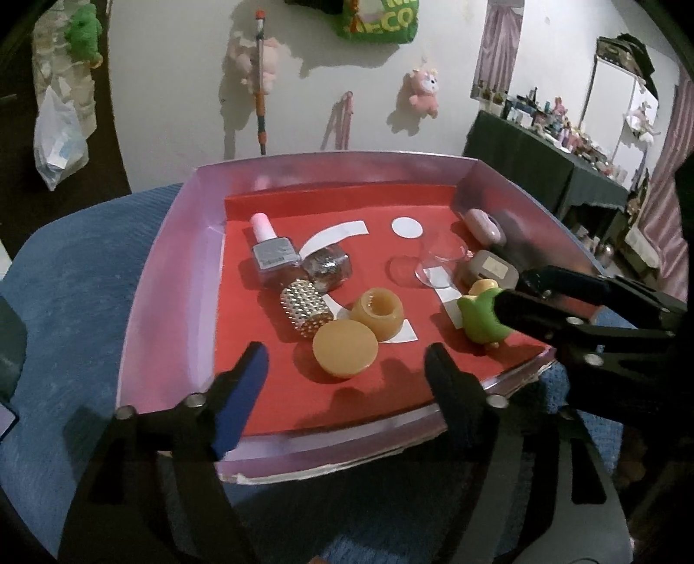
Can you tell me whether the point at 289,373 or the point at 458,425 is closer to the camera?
point at 458,425
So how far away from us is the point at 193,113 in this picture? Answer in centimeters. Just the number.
84.0
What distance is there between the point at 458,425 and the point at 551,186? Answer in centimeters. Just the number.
124.9
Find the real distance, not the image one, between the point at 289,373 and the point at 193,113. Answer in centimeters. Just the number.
118.3
